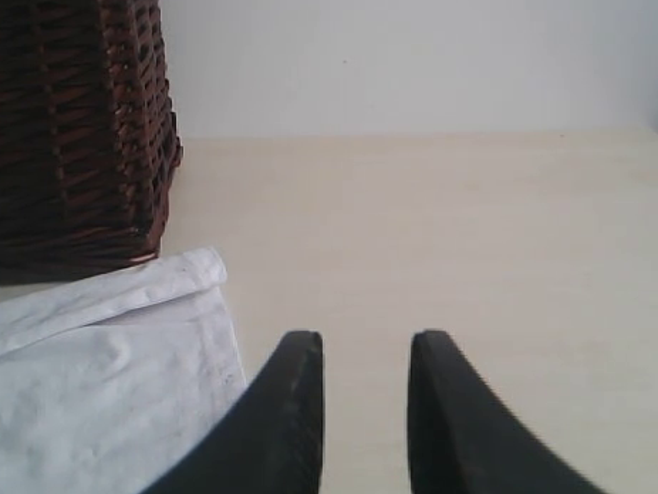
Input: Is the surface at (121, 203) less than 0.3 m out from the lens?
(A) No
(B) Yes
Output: (A)
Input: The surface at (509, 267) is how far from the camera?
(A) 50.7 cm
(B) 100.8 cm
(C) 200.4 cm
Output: (A)
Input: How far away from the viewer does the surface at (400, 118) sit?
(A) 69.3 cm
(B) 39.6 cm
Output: (A)
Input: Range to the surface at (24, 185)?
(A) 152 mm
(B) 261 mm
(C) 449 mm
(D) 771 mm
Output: (C)
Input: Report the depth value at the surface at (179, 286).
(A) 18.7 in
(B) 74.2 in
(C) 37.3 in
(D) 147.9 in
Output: (A)
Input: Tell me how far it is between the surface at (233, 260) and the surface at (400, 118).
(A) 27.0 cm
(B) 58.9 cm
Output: (A)
